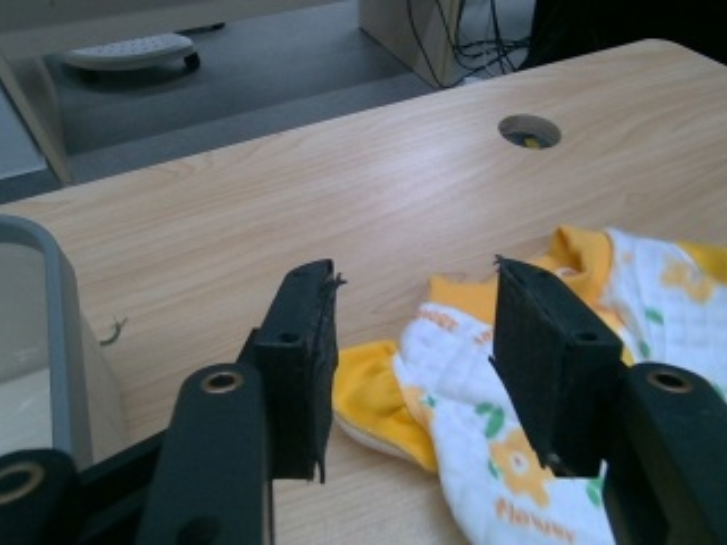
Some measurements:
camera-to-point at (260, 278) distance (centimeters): 29
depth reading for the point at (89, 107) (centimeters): 144
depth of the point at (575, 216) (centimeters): 32
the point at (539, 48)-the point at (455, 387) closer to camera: point at (455, 387)
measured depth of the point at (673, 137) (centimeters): 39
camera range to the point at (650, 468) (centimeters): 6
